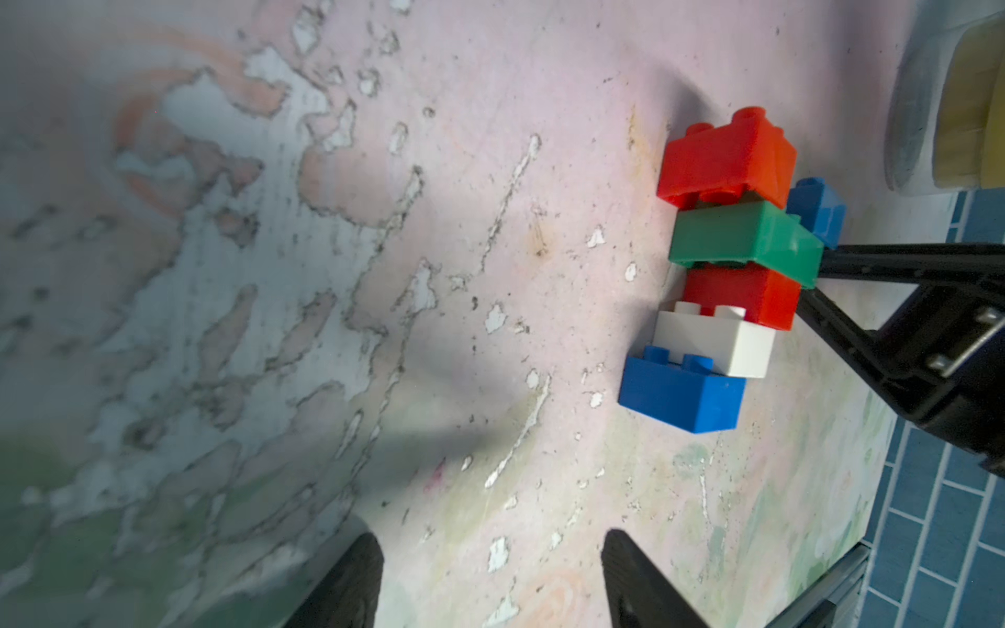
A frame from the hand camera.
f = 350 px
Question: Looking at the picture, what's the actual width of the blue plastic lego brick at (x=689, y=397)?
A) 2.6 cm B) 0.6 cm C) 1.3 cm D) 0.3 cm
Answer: A) 2.6 cm

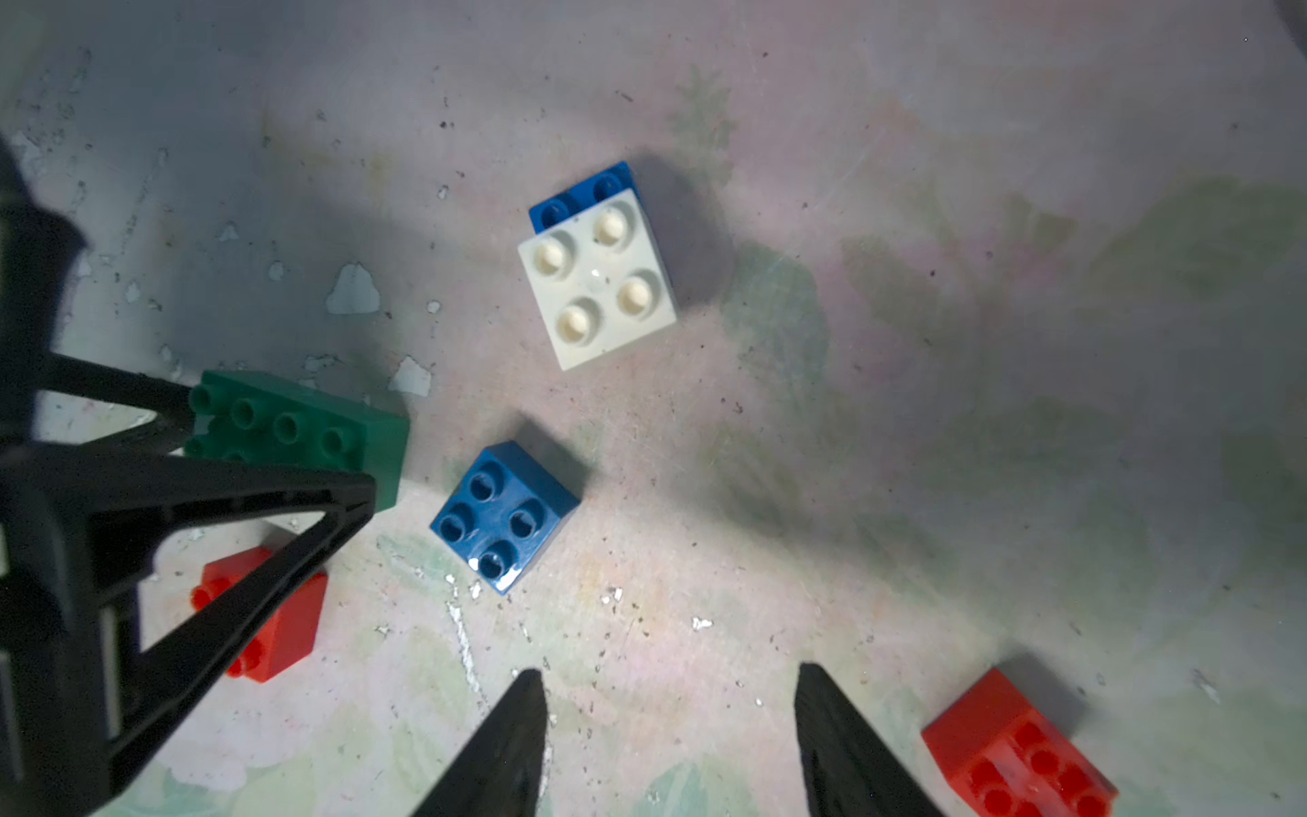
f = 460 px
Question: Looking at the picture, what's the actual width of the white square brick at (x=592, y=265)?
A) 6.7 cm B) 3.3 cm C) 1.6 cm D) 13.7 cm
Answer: B) 3.3 cm

